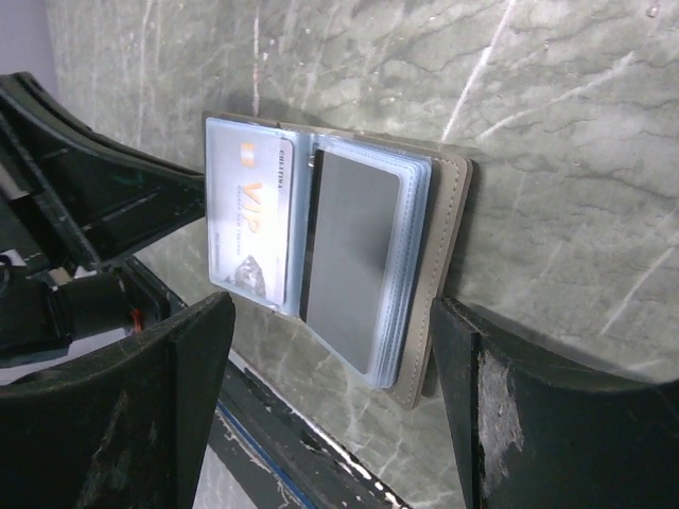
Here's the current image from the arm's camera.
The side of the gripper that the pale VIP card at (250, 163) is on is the left.
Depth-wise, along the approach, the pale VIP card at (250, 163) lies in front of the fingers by 8 cm.
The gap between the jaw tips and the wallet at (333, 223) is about 4 cm.
